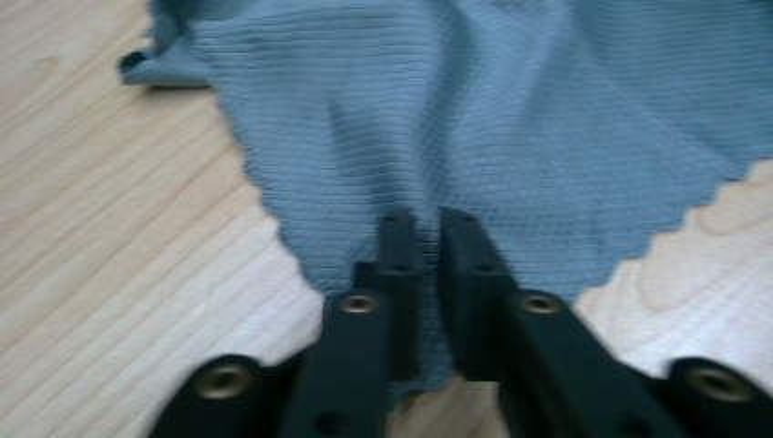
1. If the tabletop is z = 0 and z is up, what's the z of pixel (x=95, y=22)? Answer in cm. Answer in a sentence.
Measured up from the tabletop, pixel (x=95, y=22) is at 0.0 centimetres.
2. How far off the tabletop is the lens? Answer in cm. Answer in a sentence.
The lens's height over the tabletop is 10.9 centimetres.
